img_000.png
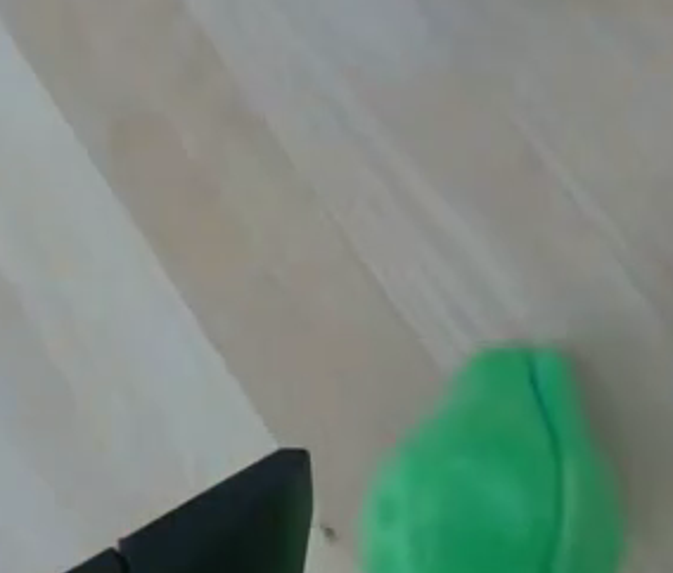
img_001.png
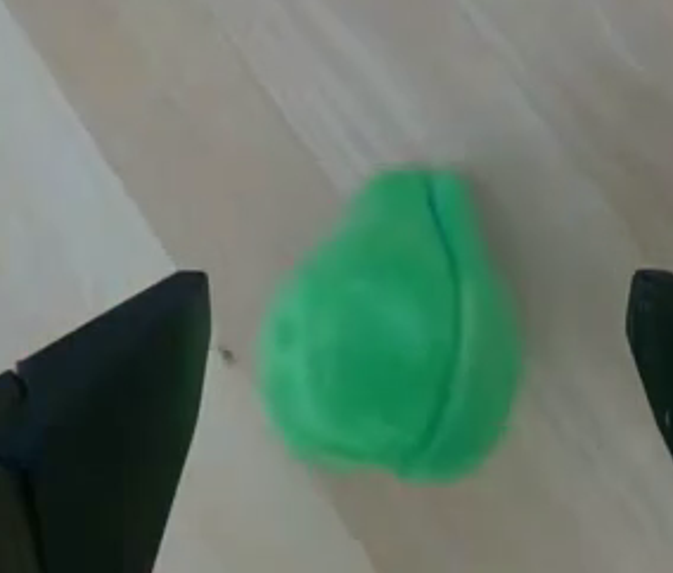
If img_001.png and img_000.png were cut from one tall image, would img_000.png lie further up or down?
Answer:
up
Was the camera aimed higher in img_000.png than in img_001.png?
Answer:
yes
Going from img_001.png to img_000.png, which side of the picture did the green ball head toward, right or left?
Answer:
right
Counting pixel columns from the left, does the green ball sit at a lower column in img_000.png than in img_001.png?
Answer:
no
